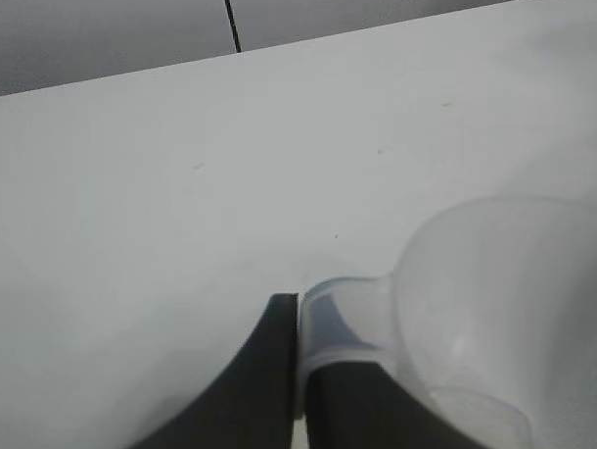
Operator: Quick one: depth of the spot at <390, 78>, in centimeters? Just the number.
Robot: 31.5
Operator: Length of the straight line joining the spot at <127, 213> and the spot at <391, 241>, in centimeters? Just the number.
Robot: 13.6
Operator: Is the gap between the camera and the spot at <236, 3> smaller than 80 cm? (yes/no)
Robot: Yes.
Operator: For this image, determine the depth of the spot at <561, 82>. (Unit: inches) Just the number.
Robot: 11.3
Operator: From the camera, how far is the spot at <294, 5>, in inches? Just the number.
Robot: 16.4
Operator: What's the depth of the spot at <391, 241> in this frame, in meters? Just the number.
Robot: 0.223
